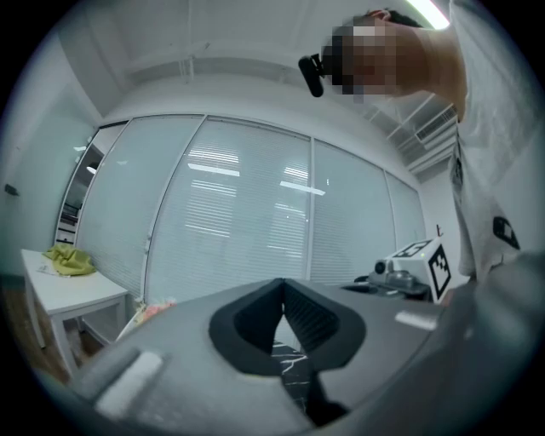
Which of these two is further from the camera: point x=251, y=157, point x=236, y=215?
=> point x=251, y=157
How far is point x=316, y=122 from me, looking through this camera? Give it in inches. Digits only.
=> 51.8
Point x=365, y=150 is how far from point x=289, y=168? Give it in inches. Digits only.
=> 47.5
What's the distance from my viewpoint to point x=381, y=160? Give it in inches. Digits only.
=> 56.7
What is the distance between the camera and point x=336, y=277? Give it in inches. Digits only.
=> 36.2
Which is farther away in this picture, point x=289, y=168 or point x=365, y=150?
=> point x=365, y=150
